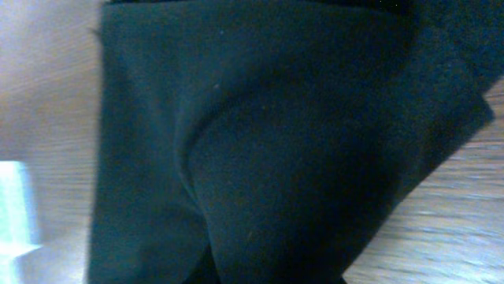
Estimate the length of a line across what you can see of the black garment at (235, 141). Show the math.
Real size ≈ 17.7 cm
Opposite edges: (100, 141), (465, 141)
Apparent size = 465 − 100 = 365 px
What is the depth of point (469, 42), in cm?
7.8
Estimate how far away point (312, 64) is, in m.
0.097
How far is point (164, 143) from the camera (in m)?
0.134
